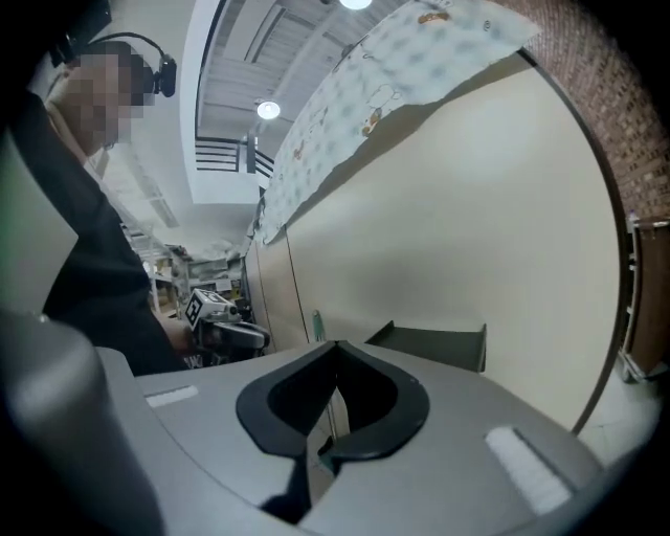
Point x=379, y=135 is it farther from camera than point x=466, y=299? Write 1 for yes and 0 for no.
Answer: 1
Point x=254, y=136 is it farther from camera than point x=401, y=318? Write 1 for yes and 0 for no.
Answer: 1
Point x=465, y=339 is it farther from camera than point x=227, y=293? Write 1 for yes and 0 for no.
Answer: 0
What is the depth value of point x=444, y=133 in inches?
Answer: Approx. 6.6 inches
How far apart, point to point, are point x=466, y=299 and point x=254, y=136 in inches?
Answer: Approx. 163.8 inches
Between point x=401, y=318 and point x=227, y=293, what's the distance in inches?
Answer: Approx. 131.7 inches
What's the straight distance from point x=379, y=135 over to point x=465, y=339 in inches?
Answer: Approx. 14.9 inches
